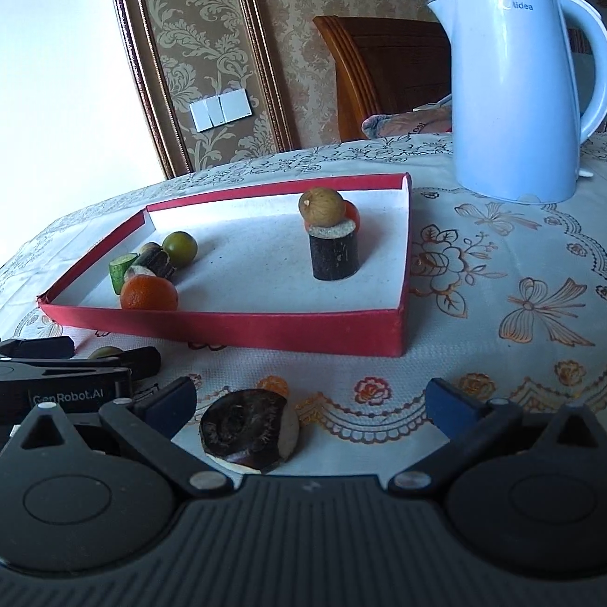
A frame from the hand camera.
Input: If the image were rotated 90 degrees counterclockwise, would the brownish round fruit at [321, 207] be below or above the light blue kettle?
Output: below
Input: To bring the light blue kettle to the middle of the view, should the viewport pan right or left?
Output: right
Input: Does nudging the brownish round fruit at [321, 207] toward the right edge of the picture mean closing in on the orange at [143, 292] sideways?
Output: no
